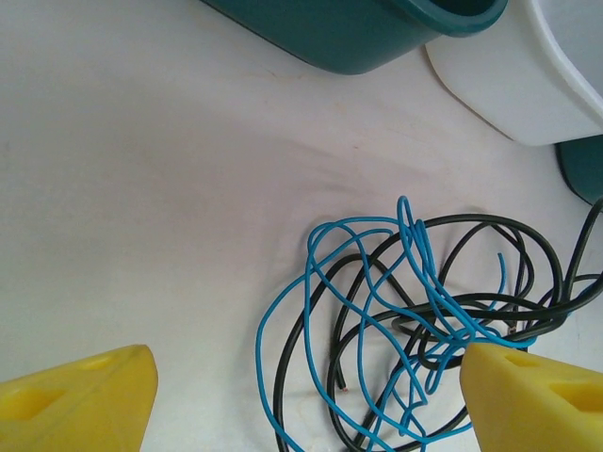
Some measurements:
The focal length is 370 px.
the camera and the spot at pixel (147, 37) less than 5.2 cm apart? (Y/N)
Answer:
N
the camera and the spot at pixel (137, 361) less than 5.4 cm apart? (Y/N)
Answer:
N
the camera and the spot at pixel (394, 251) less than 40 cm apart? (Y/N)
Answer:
Y
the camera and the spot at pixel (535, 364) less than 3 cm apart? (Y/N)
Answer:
N
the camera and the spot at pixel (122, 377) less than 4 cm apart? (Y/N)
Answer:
N
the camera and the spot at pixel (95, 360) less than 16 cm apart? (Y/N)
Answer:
Y
